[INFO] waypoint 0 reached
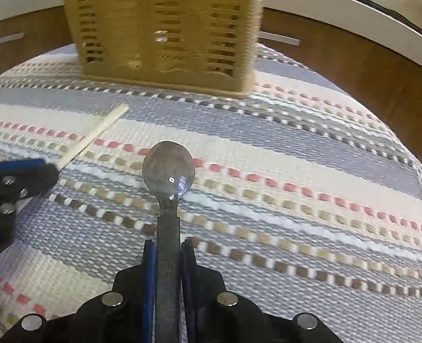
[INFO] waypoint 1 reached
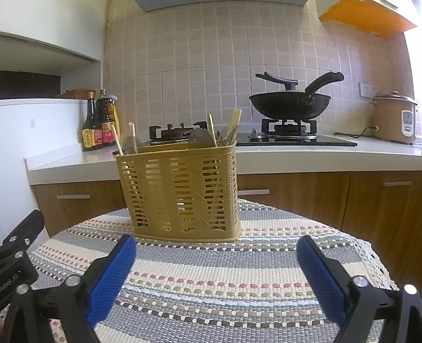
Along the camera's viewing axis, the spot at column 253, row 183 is 0.462 m out.
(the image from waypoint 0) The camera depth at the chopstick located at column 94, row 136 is 0.188 m.
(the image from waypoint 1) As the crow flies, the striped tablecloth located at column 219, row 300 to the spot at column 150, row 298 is 0.080 m.
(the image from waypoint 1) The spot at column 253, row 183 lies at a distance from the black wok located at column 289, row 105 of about 0.325 m.
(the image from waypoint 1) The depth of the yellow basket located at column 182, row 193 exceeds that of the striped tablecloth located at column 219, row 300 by 0.097 m.
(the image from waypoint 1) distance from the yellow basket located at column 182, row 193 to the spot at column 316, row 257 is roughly 0.228 m
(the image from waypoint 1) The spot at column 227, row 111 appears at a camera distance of 0.993 m.
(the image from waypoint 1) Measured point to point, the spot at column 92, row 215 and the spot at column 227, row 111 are 0.760 m apart.
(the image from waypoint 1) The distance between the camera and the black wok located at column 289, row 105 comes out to 0.608 m.
